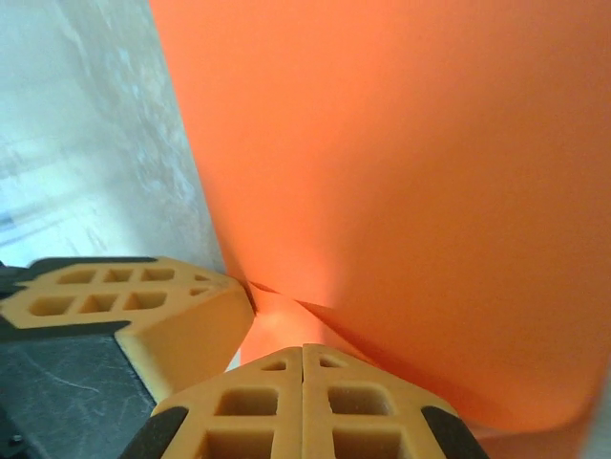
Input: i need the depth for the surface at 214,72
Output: ~87 mm.
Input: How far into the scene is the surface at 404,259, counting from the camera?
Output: ~72 mm.
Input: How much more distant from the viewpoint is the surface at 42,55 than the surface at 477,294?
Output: ~98 mm.
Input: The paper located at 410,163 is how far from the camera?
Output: ~62 mm.
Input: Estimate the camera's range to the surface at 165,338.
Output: ~93 mm.
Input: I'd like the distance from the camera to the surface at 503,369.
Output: ~67 mm.
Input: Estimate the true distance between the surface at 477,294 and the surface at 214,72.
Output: ~73 mm.
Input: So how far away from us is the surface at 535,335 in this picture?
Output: ~60 mm.
